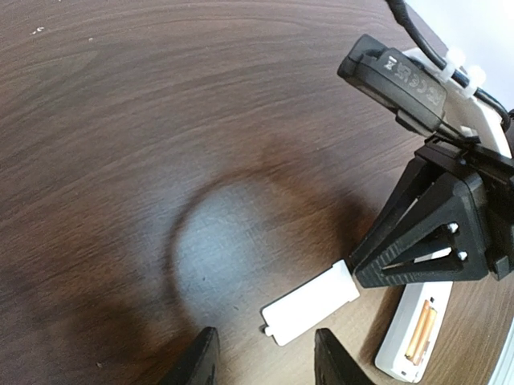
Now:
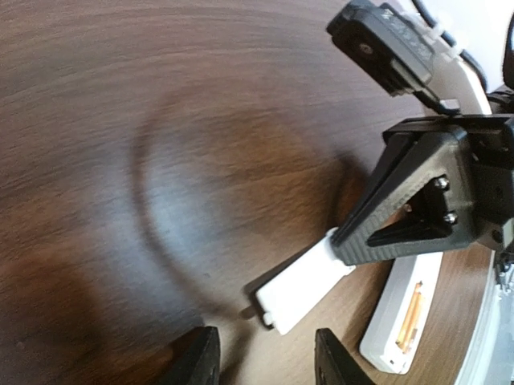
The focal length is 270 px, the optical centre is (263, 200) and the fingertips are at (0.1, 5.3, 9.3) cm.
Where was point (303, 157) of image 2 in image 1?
[313, 201]
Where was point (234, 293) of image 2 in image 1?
[256, 319]
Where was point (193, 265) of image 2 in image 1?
[225, 302]
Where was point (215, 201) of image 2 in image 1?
[239, 251]
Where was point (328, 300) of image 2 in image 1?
[341, 320]
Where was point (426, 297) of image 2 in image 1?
[439, 312]
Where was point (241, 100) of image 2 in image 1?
[254, 161]
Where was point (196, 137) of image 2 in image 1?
[219, 201]
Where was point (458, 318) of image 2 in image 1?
[488, 323]
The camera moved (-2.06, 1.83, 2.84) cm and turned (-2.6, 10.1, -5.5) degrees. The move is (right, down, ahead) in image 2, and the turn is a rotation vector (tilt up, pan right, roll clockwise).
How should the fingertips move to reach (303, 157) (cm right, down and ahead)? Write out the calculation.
In image 1: (313, 201)
Lens distortion: small
Corrected for the turn = (313, 201) rotated by (2.6, -10.1, 5.5) degrees = (265, 191)
Disparity in x = 265 - 303 = -38 px
Pixels from centre = 265 - 263 = 2 px
Depth = (focal length × move right - pixels from centre × move ahead) / disparity = (270 × (-2.06) - 2 × 2.84) / (-38) = (-556.2 - 5.68) / (-38) = -561.88 / (-38) = 14.8 cm
Right of the camera = (x - centre x) × depth / focal length = (303 - 263) × 14.8 / 270 = 2.2 cm
Down from the camera = (y - centre y) × depth / focal length = (157 - 200) × 14.8 / 270 = -2.4 cm
From the fingertips = (right, down, depth) - fingertips = (2.2, -2.4, 14.8) - (0.1, 5.3, 9.3) = (2.1, -7.7, 5.5) cm
Is that point where the fingertips would close? no
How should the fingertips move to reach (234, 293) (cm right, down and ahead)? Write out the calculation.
In image 1: (256, 319)
Lens distortion: small
Corrected for the turn = (256, 319) rotated by (2.6, -10.1, 5.5) degrees = (197, 304)
Disparity in x = 197 - 234 = -37 px
Pixels from centre = 197 - 263 = -66 px
Depth = (focal length × move right - pixels from centre × move ahead) / disparity = (270 × (-2.06) - (-66) × 2.84) / (-37) = (-556.2 - (-187.44)) / (-37) = -368.76 / (-37) = 10.0 cm
Right of the camera ≈ -1.1 cm
Down from the camera ≈ 3.6 cm
From the fingertips = (right, down, depth) - fingertips = (-1.1, 3.6, 10.0) - (0.1, 5.3, 9.3) = (-1.2, -1.7, 0.7) cm
Is that point where the fingertips would close? maybe
